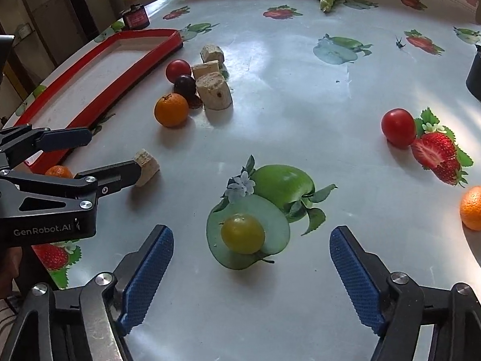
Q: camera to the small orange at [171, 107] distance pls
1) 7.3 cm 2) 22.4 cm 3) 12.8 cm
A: 2) 22.4 cm
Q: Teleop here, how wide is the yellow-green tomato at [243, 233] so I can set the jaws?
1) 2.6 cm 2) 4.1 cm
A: 1) 2.6 cm
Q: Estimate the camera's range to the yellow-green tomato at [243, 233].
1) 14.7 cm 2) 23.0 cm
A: 1) 14.7 cm
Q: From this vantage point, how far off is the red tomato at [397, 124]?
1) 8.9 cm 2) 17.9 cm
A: 2) 17.9 cm
